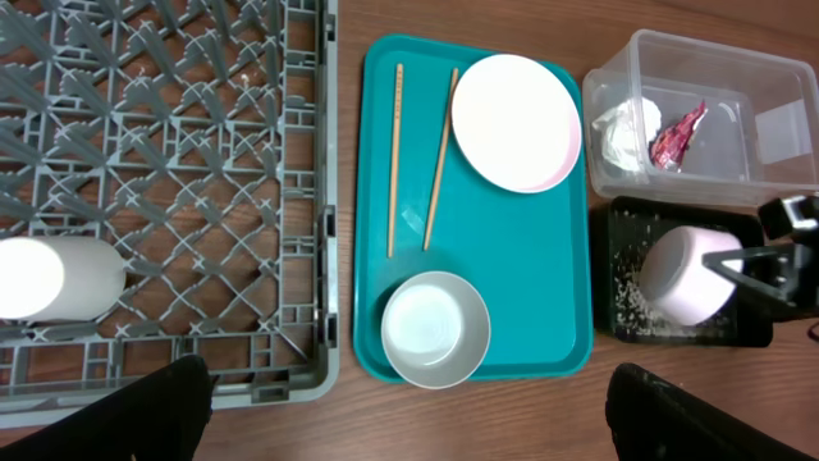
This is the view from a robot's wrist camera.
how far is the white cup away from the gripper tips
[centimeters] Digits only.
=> 32.3
